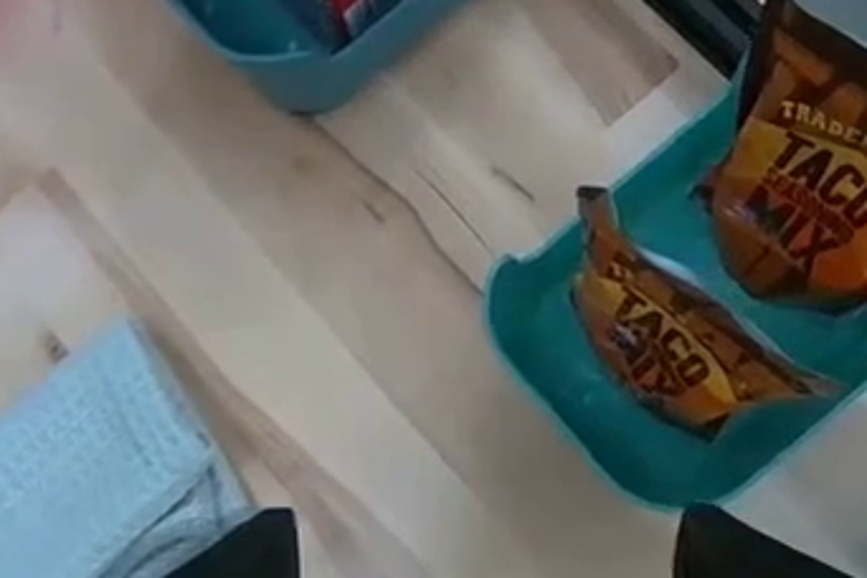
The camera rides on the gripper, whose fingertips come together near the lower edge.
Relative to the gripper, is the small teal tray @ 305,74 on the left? yes
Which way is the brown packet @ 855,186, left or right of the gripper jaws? right
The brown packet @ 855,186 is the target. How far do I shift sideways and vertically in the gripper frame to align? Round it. right 11 cm, then up 3 cm
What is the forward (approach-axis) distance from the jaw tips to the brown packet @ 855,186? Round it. approximately 14 cm
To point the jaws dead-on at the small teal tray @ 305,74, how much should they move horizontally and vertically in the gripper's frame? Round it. left 6 cm, then up 7 cm
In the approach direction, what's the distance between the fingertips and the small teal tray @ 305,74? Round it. approximately 23 cm
